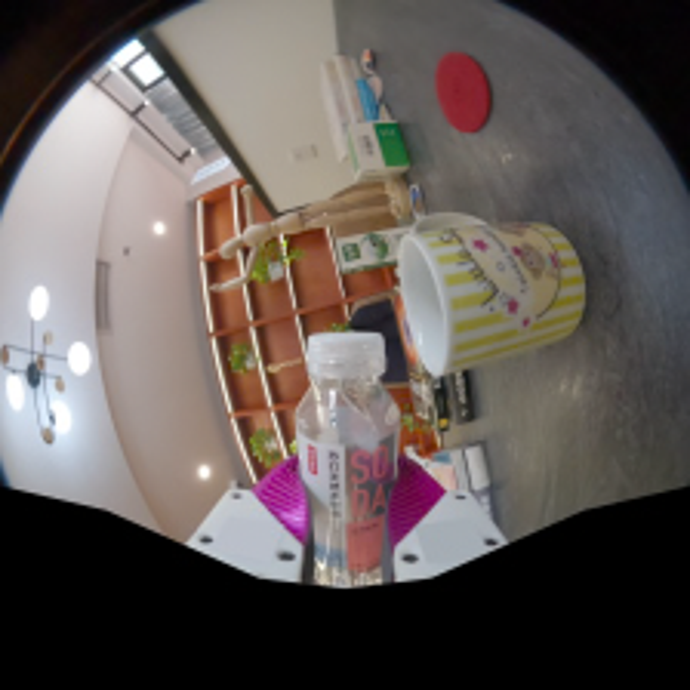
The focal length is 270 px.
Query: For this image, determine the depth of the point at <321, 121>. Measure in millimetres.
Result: Depth: 667 mm.
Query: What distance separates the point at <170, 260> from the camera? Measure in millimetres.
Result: I'd say 2057 mm.
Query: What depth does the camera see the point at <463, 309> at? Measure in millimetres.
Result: About 99 mm.
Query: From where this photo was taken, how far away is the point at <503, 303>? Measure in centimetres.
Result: Depth: 9.9 cm.
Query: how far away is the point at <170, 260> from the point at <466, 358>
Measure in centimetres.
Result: Looks like 271.4 cm.
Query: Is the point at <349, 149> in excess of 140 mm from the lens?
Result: yes
